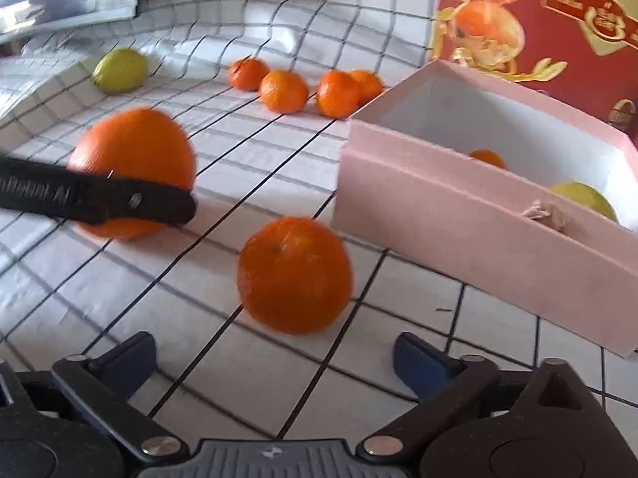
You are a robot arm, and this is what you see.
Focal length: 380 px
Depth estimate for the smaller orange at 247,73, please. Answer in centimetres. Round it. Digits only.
37
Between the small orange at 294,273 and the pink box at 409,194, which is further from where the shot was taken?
pink box
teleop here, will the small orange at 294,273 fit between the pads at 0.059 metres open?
yep
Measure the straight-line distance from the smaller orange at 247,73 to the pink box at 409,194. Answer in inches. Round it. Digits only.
11
